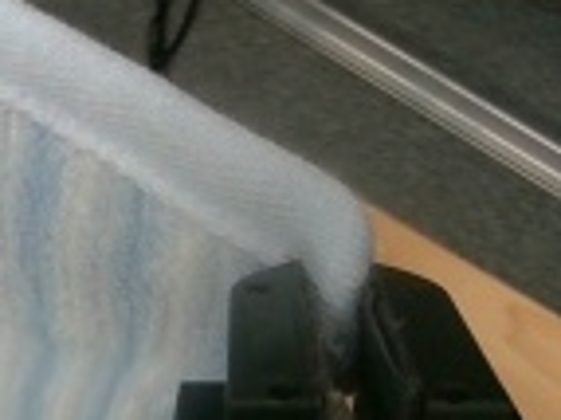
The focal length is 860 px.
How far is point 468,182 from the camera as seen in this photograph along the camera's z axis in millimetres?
1286

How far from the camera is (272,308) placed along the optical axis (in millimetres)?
96

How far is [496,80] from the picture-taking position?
4.585 ft

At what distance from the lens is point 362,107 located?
52.20 inches

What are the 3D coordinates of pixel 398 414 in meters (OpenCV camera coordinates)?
(0.011, 0.020, 0.081)

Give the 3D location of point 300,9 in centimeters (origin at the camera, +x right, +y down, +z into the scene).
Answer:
(2.9, -31.5, 140.5)

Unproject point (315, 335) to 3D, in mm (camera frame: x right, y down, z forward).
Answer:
(4, 14, 94)

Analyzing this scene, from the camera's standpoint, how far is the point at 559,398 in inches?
15.12

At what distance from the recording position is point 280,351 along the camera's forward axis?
0.285 ft

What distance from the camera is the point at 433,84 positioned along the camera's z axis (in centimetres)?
136.8

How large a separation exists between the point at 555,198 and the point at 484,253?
15.7 centimetres

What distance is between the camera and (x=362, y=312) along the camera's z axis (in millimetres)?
104

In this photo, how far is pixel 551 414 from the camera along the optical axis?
0.379 m
